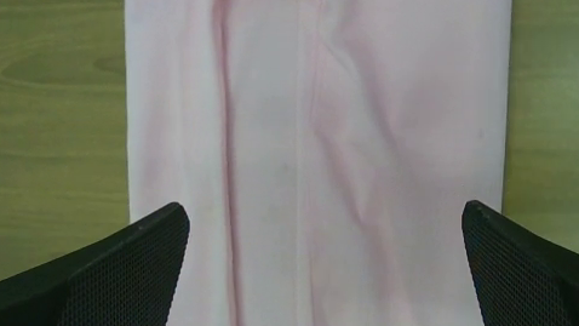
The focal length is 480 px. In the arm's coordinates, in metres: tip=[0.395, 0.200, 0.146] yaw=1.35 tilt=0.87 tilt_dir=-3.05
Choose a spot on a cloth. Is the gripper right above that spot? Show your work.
Cloth: at (317, 1)
Going straight down, the gripper lands at: (410, 172)
Gap right in the image ≈ -0.053 m
Gap up in the image ≈ 0.100 m
Image right, in the arm's axes = (cos(yaw), sin(yaw)) = (cos(1.35), sin(1.35)) = (0.219, 0.976)
Image up, in the arm's axes = (-sin(yaw), cos(yaw)) = (-0.976, 0.219)
Move = gap right × image right + gap up × image up = -0.053 × (0.219, 0.976) + 0.100 × (-0.976, 0.219) = (-0.109, -0.030) m
Target = tip + move = (0.395, 0.200) + (-0.109, -0.030) = (0.286, 0.170) m
Length of the move = √((-0.109)² + (-0.030)²) = 0.113 m
Lined up (within 0.02 m)? 0.113 ≥ 0.02, so no
